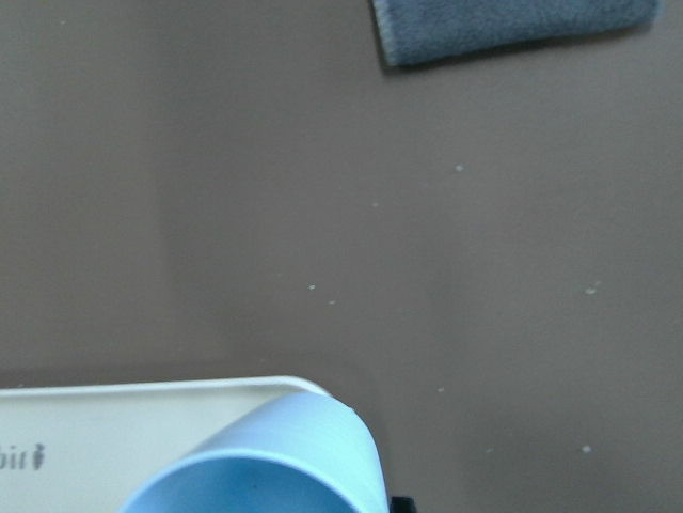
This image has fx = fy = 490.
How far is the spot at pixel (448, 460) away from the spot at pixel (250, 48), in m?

0.234 m

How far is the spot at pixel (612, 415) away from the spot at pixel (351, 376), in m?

0.126 m

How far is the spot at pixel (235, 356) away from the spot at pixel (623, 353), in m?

0.194 m

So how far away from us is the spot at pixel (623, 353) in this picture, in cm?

23.1 cm

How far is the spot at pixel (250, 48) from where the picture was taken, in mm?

255 mm

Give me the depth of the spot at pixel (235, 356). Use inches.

10.6 in

